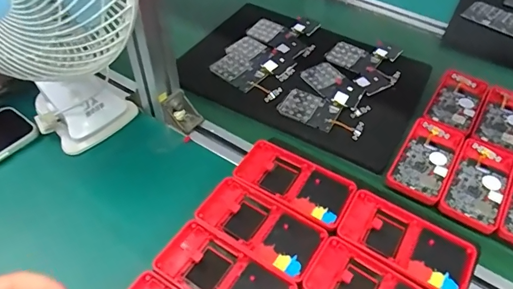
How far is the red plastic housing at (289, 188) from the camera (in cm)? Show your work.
Edges: (247, 152), (345, 209)
True size ≈ 12.1 cm
Size in the image = sqrt((345 - 247)^2 + (209 - 152)^2) = 113 px
Focal length ≈ 410 px
Distance from the camera = focal length * true size / size in the image = 410 * 12.1 / 113 = 43.9 cm
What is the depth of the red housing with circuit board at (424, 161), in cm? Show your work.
Edges: (440, 123), (408, 196)
True size ≈ 9.9 cm
Size in the image = sqrt((440 - 408)^2 + (196 - 123)^2) = 80 px
Distance from the camera = focal length * true size / size in the image = 410 * 9.9 / 80 = 50.7 cm
